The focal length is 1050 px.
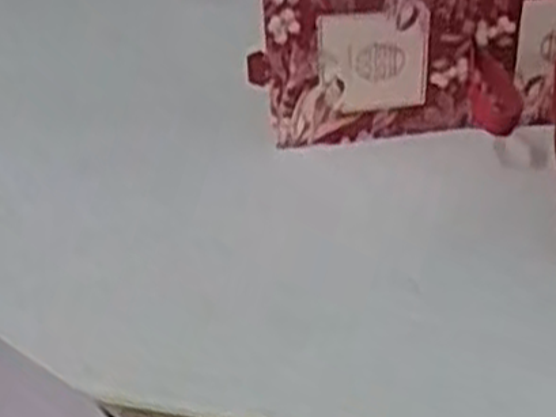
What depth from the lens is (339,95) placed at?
0.553 m

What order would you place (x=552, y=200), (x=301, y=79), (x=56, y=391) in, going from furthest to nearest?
(x=301, y=79) → (x=552, y=200) → (x=56, y=391)

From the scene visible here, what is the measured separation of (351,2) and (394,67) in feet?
0.146

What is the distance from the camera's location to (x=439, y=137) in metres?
0.554

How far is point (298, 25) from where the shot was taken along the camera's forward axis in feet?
1.727

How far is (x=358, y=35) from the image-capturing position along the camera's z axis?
0.529 m

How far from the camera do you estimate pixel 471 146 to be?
1.777ft

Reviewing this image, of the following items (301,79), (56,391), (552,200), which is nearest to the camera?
(56,391)

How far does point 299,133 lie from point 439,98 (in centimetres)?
7.7

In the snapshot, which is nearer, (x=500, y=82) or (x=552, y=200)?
(x=552, y=200)

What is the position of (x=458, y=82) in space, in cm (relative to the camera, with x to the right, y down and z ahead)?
(9.5, -6.7, 55.1)

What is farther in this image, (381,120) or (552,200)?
(381,120)

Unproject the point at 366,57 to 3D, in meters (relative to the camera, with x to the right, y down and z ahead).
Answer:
(0.045, -0.077, 0.540)

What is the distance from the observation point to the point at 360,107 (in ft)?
1.828

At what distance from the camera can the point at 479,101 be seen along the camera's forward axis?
1.822 ft

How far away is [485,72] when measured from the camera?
54.8cm

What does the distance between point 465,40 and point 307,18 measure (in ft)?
0.275

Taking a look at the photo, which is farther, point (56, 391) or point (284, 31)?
point (284, 31)

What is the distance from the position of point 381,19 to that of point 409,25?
0.058 ft

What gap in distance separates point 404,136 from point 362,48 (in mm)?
63

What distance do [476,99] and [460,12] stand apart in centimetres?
5.1

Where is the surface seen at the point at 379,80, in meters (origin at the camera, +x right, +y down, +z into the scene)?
(0.053, -0.067, 0.546)

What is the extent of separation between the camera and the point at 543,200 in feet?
1.626
